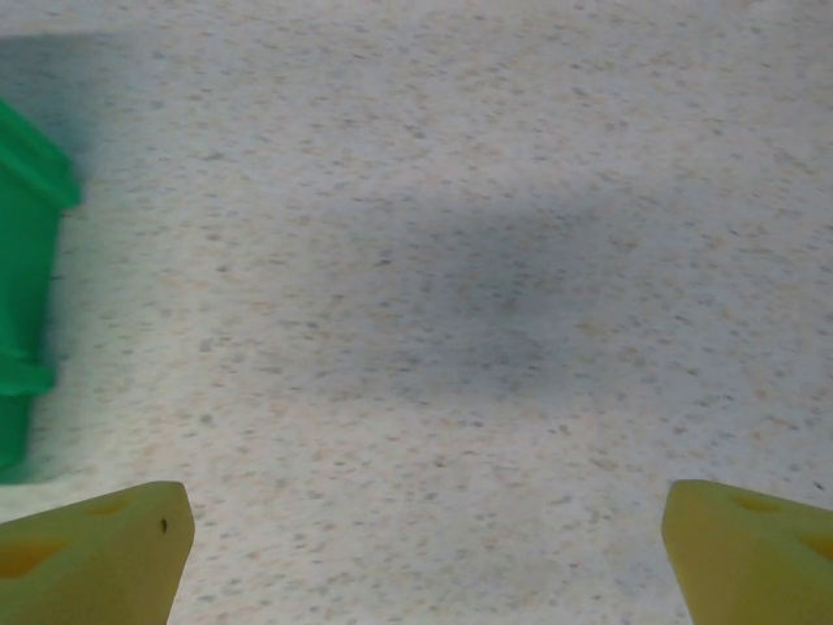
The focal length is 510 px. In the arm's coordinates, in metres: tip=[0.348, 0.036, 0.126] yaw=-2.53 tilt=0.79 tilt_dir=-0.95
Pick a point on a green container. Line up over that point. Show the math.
Green container: pixel (39, 185)
Spot straight below the gripper: (429, 499)
Gap right in the image ≈ -0.171 m
Gap up in the image ≈ 0.132 m
Image right, in the arm's axes = (cos(yaw), sin(yaw)) = (cos(-2.53), sin(-2.53)) = (-0.819, -0.574)
Image up, in the arm's axes = (-sin(yaw), cos(yaw)) = (0.574, -0.819)
Move = gap right × image right + gap up × image up = -0.171 × (-0.819, -0.574) + 0.132 × (0.574, -0.819) = (0.216, -0.010) m
New position = tip + move = (0.348, 0.036) + (0.216, -0.010) = (0.564, 0.026) m
Length of the move = √(0.216² + (-0.010)²) = 0.216 m
Lined up already (within 0.02 m)? 0.216 ≥ 0.02, so no
